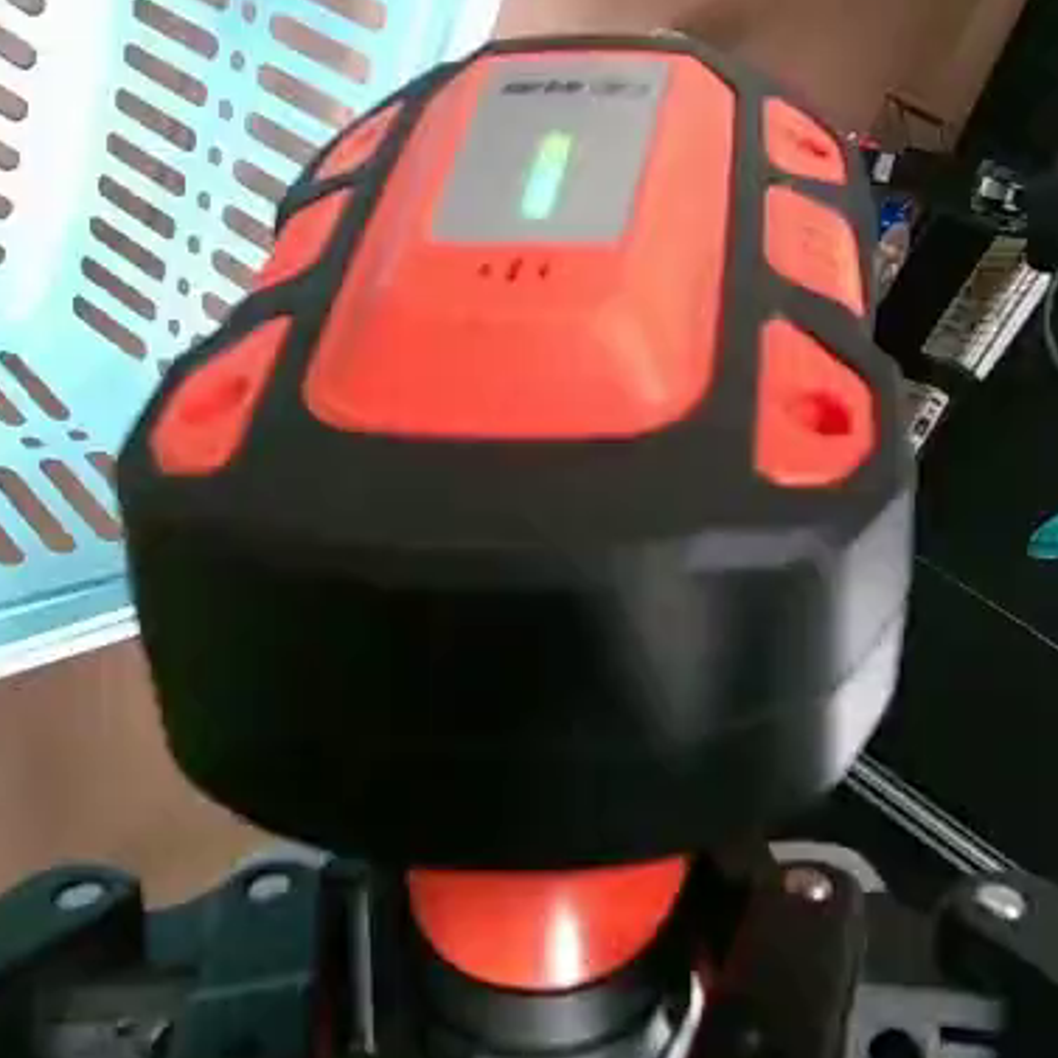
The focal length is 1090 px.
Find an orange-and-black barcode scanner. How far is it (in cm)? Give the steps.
Position in the image: (517, 503)
Edges: (125, 512), (896, 407)
Size in the image = sqrt((896 - 125)^2 + (512 - 407)^2) = 778 px
Real size ≈ 5.7 cm
Distance = focal length * real size / size in the image = 1090 * 5.7 / 778 = 8.0 cm
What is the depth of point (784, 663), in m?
0.076
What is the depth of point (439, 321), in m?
0.084
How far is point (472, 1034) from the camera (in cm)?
10.4
